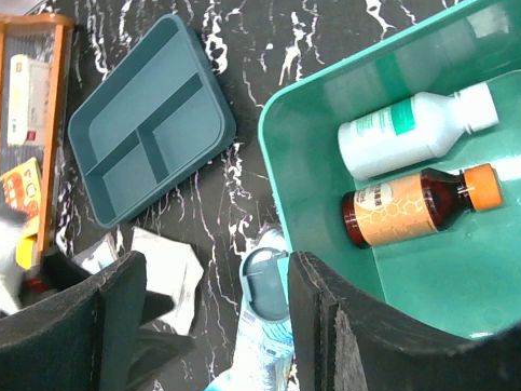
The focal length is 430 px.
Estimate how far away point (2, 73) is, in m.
0.643
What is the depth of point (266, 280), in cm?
26.4
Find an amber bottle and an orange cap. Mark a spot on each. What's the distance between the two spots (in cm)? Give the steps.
Amber bottle: pixel (414, 205), depth ~ 27.7 cm
Orange cap: pixel (481, 179), depth ~ 26.2 cm
Offset across the image ~ 3.9 cm
Depth offset = 27.7 - 26.2 = 1.5 cm
Distance = sqrt(offset across the image**2 + depth offset**2) = sqrt(3.9**2 + 1.5**2) = 4.2 cm
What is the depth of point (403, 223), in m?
0.284
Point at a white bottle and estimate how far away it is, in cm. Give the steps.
Position in the image: (416, 130)
Edges: (407, 99), (427, 157)
Size in the image = sqrt((427 - 407)**2 + (157 - 99)**2) = 61 px
Actual size ~ 4.1 cm
Depth = focal length * actual size / size in the image = 430 * 4.1 / 61 = 28.9 cm
